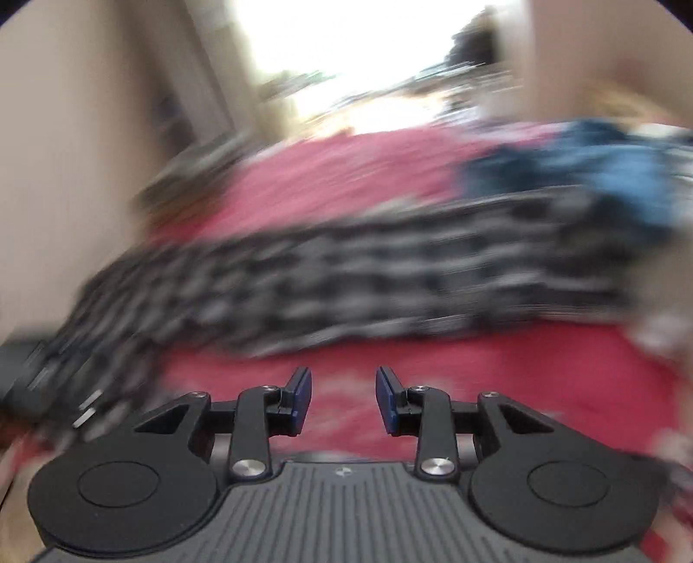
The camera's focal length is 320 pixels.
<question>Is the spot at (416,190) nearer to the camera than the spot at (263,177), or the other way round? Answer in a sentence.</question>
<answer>Of the two, the spot at (263,177) and the spot at (416,190), the one nearest the camera is the spot at (416,190).</answer>
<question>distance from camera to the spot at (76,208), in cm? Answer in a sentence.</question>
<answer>The range from the camera to the spot at (76,208) is 100.5 cm.</answer>
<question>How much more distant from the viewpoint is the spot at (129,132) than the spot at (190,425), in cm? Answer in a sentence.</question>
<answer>In this image, the spot at (129,132) is behind the spot at (190,425) by roughly 114.3 cm.</answer>
